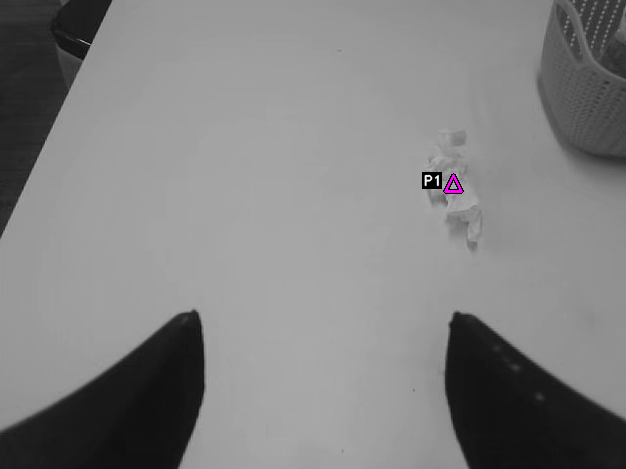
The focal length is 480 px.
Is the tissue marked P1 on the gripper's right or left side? right
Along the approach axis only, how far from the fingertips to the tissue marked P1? 27.3 centimetres
